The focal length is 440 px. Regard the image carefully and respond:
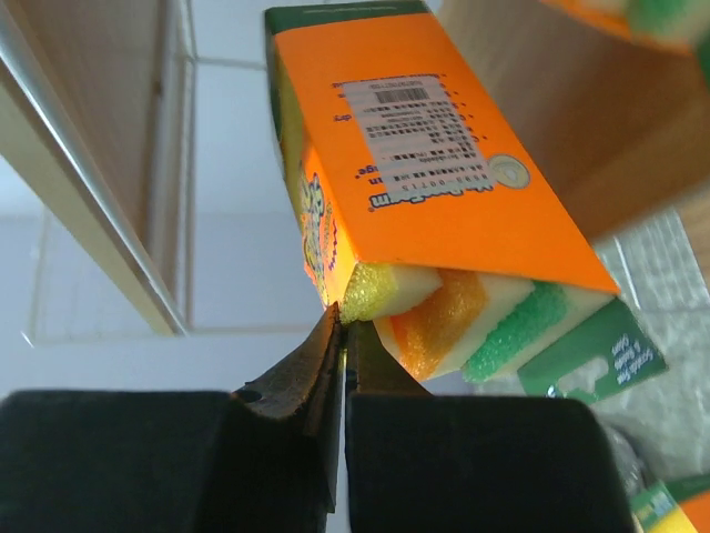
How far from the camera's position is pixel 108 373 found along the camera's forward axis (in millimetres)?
649

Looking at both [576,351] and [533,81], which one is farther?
[533,81]

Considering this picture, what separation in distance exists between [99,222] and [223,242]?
65.7 centimetres

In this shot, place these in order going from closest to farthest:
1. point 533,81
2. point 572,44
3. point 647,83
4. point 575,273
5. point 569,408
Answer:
point 569,408 → point 575,273 → point 647,83 → point 572,44 → point 533,81

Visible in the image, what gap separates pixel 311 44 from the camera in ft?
0.498

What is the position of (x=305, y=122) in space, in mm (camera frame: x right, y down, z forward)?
(-18, -43, 133)

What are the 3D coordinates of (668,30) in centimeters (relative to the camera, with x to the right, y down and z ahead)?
(8.6, -6.6, 12.1)

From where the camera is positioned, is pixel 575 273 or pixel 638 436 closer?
pixel 575 273

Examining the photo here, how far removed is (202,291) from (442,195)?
0.663 m

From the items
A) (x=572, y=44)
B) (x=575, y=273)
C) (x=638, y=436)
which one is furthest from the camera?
(x=638, y=436)

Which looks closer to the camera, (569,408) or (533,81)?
(569,408)

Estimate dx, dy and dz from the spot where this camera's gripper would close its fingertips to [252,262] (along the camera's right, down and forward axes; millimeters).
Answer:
(-186, -21, 601)

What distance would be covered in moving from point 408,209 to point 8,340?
2.455ft

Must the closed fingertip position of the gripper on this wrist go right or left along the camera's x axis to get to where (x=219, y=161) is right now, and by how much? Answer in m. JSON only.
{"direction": "left", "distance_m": 0.184}

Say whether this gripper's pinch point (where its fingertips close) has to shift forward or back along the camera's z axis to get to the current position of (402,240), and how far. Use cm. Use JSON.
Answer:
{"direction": "back", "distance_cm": 3.6}

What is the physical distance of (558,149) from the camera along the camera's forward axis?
17.0 centimetres

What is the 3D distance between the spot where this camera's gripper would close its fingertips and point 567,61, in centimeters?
12.8

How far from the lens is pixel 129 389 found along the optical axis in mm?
649

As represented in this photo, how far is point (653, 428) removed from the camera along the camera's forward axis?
1.351ft

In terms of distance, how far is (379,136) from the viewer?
13.2 cm

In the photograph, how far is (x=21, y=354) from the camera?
24.76 inches

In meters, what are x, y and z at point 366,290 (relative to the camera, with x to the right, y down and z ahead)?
(0.001, 0.007, 0.117)

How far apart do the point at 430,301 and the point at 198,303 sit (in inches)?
25.73

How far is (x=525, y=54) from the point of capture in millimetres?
188

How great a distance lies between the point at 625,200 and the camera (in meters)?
0.141

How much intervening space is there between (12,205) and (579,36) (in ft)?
2.574

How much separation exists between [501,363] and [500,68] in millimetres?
145
